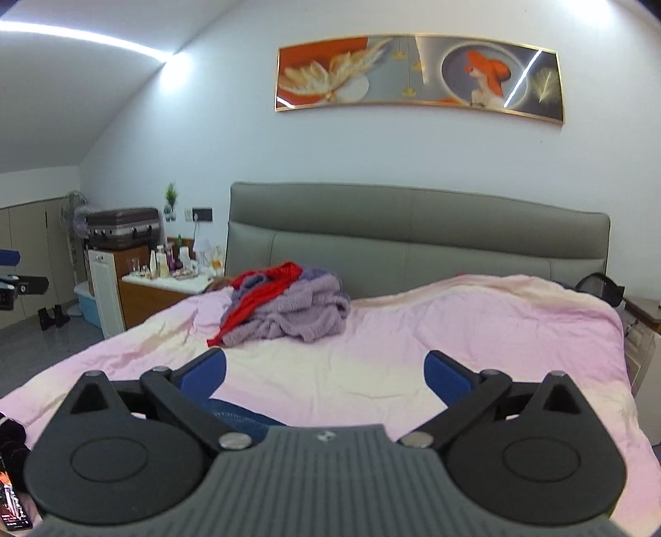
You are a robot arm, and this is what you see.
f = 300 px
The distance of the bed seen at [475, 331] from the jeans seen at [236, 417] is about 70.2 cm.
The jeans seen at [236, 417] appear at a camera distance of 57.2 cm.
The estimated depth of pixel [196, 268] from the camera is 167.2 cm.
The distance from the camera to the bed seen at [475, 331] comes out to 85.1 cm.
Out of pixel [462, 195] and pixel [290, 126], the one further from the camera is pixel [290, 126].
From the viewpoint, pixel [176, 264] is farther than pixel [475, 438] by approximately 163.9 cm.
Pixel [409, 57] is at a depth of 112.5 cm.
